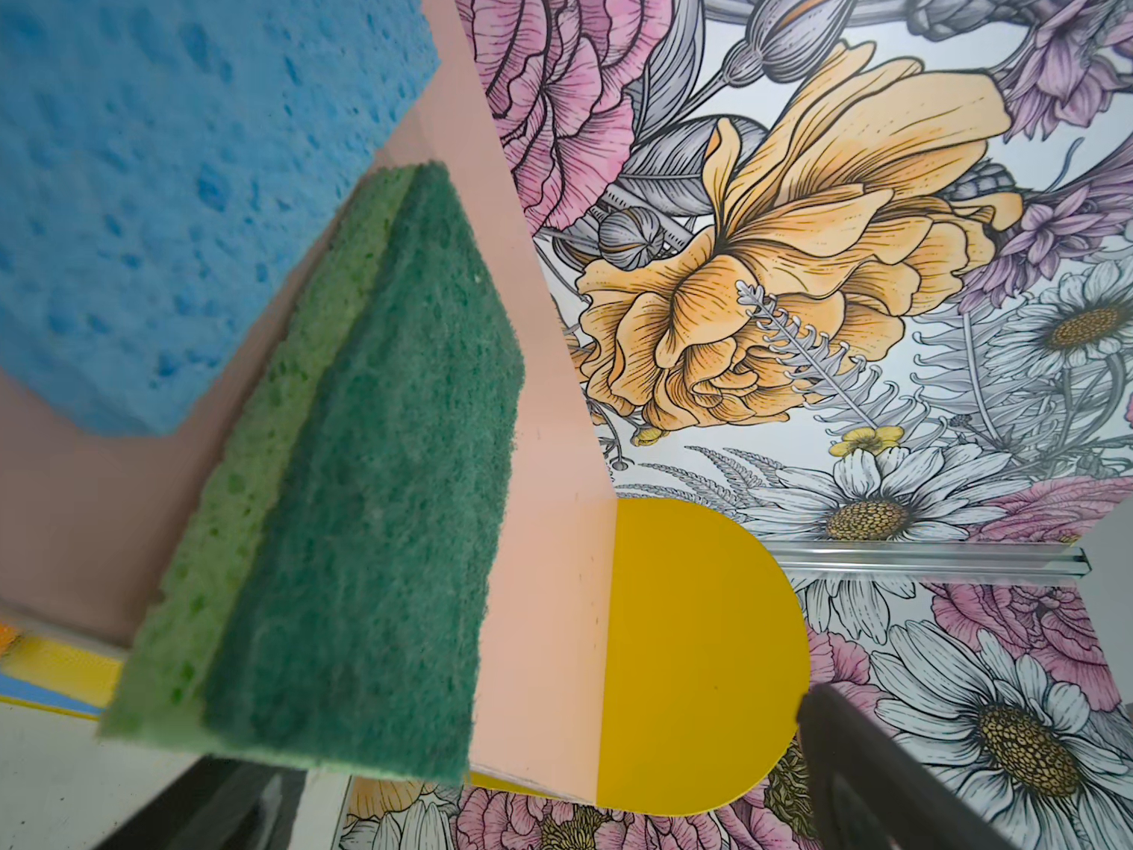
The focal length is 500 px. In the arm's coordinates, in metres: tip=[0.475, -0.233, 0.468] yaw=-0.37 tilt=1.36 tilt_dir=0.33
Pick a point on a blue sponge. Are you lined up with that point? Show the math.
Blue sponge: pixel (110, 160)
Spot straight below the gripper: (421, 711)
Offset right in the picture ≈ -0.064 m
Offset up in the picture ≈ 0.071 m
Picture right, in the arm's axes = (cos(yaw), sin(yaw)) = (cos(-0.37), sin(-0.37)) = (0.932, -0.362)
Picture up, in the arm's axes = (-sin(yaw), cos(yaw)) = (0.362, 0.932)
Move = offset right · picture right + offset up · picture up = -0.064 · (0.932, -0.362) + 0.071 · (0.362, 0.932) = (-0.034, 0.089) m
Goal = tip + move = (0.475, -0.233) + (-0.034, 0.089) = (0.441, -0.144) m
Distance to move = √((-0.034)² + 0.089²) = 0.095 m
Lined up (within 0.02 m)? 0.095 ≥ 0.02, so no
